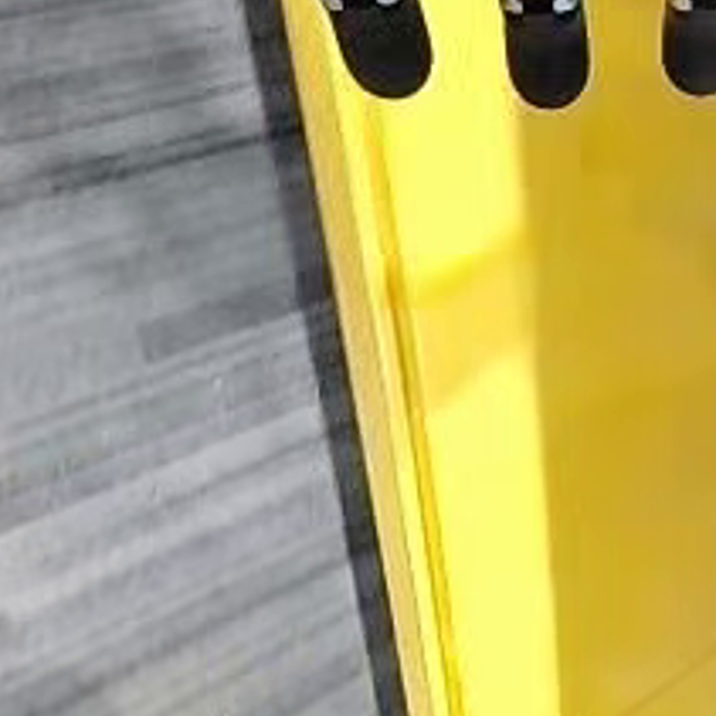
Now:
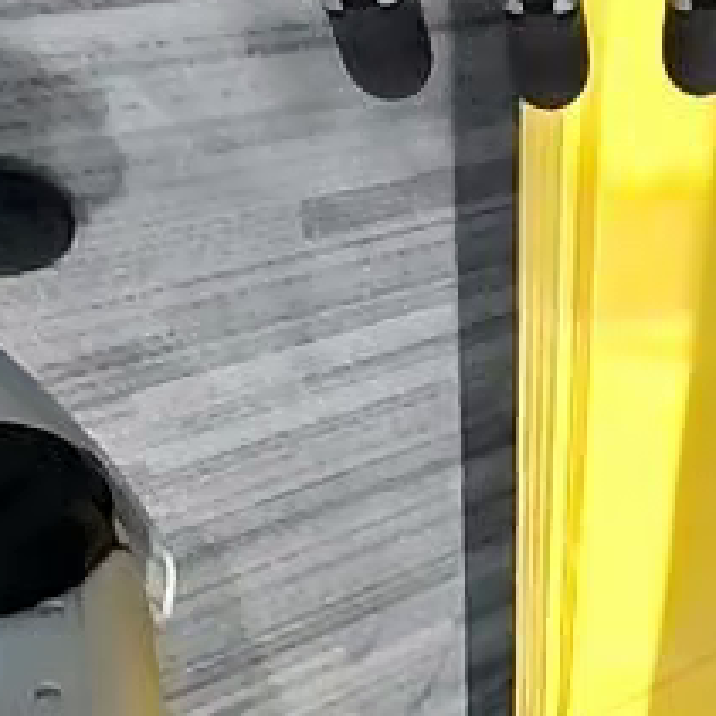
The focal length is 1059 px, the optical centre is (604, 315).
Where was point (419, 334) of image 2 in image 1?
[282, 440]
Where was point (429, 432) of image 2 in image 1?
[309, 536]
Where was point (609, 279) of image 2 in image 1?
[432, 376]
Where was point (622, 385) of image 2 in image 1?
[467, 475]
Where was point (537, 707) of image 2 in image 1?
out of view
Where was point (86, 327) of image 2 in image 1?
out of view
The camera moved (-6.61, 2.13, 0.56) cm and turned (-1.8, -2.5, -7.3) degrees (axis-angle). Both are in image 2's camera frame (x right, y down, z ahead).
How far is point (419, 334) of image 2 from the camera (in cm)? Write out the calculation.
Match in image 1: (282, 440)
Lens distortion: small
Without the rotation = (282, 440) rotated by (1.8, 2.5, 7.3) degrees = (322, 367)
Shift in x = 322 − 419 = -97 px
Pixels from centre = 322 − 604 = -282 px
Depth = (focal length × move right − pixels from centre × move ahead) ÷ shift = (1059 × (-6.61) − (-282) × 0.56) ÷ (-97) = (-6999.99 − (-157.92)) ÷ (-97) = -6842.07 ÷ (-97) = 70.5 cm
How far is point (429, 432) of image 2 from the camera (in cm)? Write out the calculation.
Match in image 1: (309, 536)
Lens distortion: small
Without the rotation = (309, 536) rotated by (1.8, 2.5, 7.3) degrees = (337, 464)
Shift in x = 337 − 429 = -92 px
Pixels from centre = 337 − 604 = -267 px
Depth = (focal length × move right − pixels from centre × move ahead) ÷ shift = (1059 × (-6.61) − (-267) × 0.56) ÷ (-92) = (-6999.99 − (-149.52)) ÷ (-92) = -6850.47 ÷ (-92) = 74.5 cm
